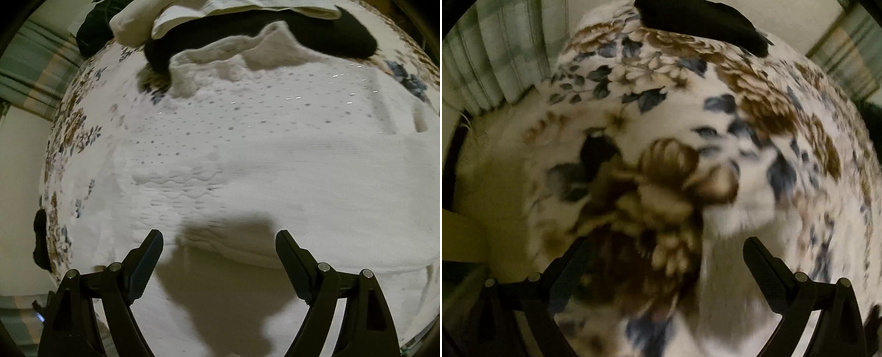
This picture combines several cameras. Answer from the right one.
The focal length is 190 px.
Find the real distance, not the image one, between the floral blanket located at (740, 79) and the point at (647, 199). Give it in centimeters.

I'd say 21.7 centimeters.

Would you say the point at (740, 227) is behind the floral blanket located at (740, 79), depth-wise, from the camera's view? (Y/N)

N

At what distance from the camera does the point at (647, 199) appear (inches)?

The depth is 6.2 inches.

